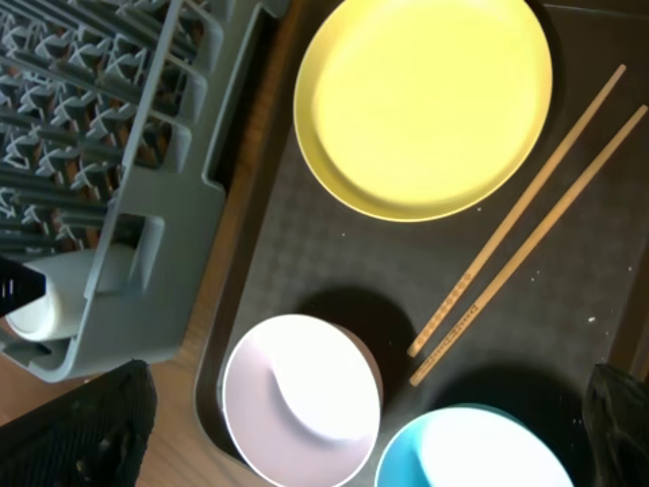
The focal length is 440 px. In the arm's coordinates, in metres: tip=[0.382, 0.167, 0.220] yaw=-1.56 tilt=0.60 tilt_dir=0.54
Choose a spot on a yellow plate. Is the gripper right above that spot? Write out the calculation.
Yellow plate: at (423, 85)
Where the gripper would land: (470, 317)
Gap right in the picture ≈ -0.031 m
Gap up in the picture ≈ 0.169 m
Picture right, in the arm's axes = (cos(yaw), sin(yaw)) = (cos(-1.56), sin(-1.56)) = (0.011, -1.000)
Picture up, in the arm's axes = (-sin(yaw), cos(yaw)) = (1.000, 0.011)
Move = gap right × picture right + gap up × picture up = -0.031 × (0.011, -1.000) + 0.169 × (1.000, 0.011) = (0.169, 0.033) m
Target = tip + move = (0.382, 0.167) + (0.169, 0.033) = (0.551, 0.200) m
Distance to move = √(0.169² + 0.033²) = 0.172 m
Lined up (within 0.02 m)? 0.172 ≥ 0.02, so no
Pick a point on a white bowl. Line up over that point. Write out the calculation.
White bowl: at (300, 391)
Where the gripper would land: (470, 317)
Gap right in the picture ≈ -0.132 m
Gap up in the picture ≈ -0.063 m
Picture right, in the arm's axes = (cos(yaw), sin(yaw)) = (cos(-1.56), sin(-1.56)) = (0.011, -1.000)
Picture up, in the arm's axes = (-sin(yaw), cos(yaw)) = (1.000, 0.011)
Move = gap right × picture right + gap up × picture up = -0.132 × (0.011, -1.000) + (-0.063) × (1.000, 0.011) = (-0.064, 0.131) m
Target = tip + move = (0.382, 0.167) + (-0.064, 0.131) = (0.318, 0.298) m
Distance to move = √((-0.064)² + 0.131²) = 0.146 m
Already lined up (within 0.02 m)? 0.146 ≥ 0.02, so no
